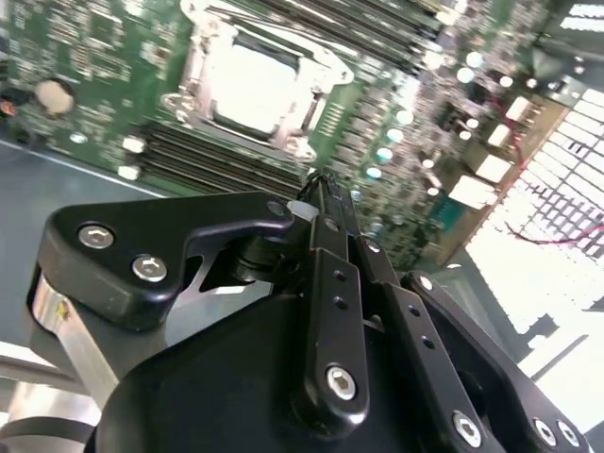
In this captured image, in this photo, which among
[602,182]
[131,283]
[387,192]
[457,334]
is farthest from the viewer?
[387,192]

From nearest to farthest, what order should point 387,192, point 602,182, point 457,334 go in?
1. point 457,334
2. point 602,182
3. point 387,192

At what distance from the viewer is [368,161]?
0.257 m

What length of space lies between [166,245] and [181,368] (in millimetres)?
29

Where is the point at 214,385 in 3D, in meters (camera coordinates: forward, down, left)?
(0.062, 0.027, 0.014)

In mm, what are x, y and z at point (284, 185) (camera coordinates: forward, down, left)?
(265, -27, 12)

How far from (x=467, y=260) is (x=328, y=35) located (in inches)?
6.47

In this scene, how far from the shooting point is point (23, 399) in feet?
1.043

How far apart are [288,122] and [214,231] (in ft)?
0.517

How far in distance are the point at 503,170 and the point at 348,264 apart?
0.176 m

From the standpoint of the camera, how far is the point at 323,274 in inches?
3.62

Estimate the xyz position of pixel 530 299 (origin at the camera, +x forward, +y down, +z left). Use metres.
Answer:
(0.187, 0.038, -0.116)

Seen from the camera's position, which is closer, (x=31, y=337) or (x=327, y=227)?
(x=31, y=337)

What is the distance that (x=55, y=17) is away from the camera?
21.1 cm

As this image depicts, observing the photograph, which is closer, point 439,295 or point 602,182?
point 439,295

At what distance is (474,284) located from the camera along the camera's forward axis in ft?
0.747

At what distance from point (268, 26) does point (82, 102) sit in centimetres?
12.8

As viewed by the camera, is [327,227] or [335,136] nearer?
[327,227]

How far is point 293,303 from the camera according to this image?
3.50 inches

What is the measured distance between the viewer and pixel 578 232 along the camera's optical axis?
0.569ft

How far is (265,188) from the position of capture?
0.876 feet

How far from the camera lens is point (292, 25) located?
0.694ft

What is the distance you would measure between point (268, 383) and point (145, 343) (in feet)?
0.084
